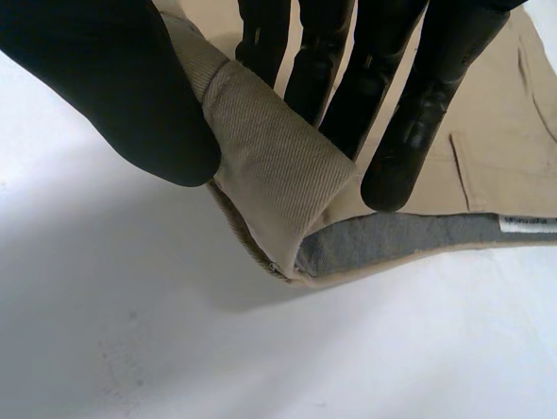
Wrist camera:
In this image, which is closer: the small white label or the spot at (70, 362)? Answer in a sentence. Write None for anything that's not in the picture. Of the small white label and the spot at (70, 362), the one in front from the camera's view is the spot at (70, 362).
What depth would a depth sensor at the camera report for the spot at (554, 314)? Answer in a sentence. The depth of the spot at (554, 314) is 26.6 centimetres.
